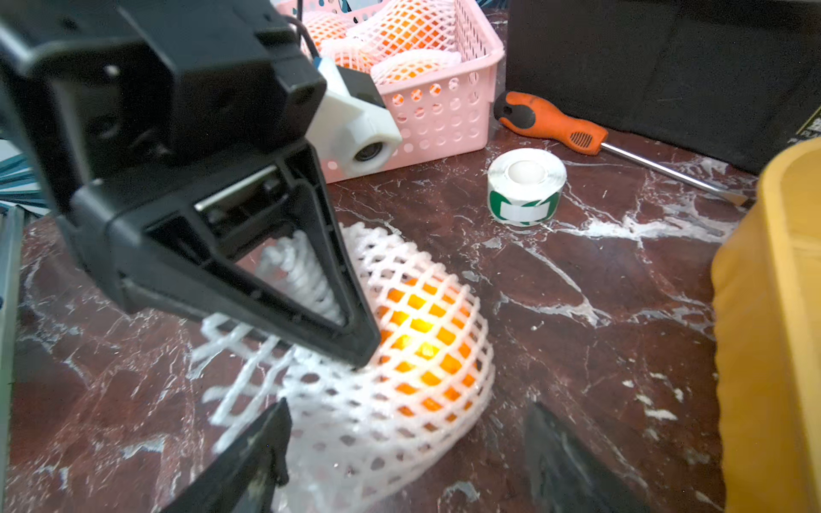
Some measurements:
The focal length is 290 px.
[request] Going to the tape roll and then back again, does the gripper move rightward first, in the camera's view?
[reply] yes
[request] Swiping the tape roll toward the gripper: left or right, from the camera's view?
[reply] left
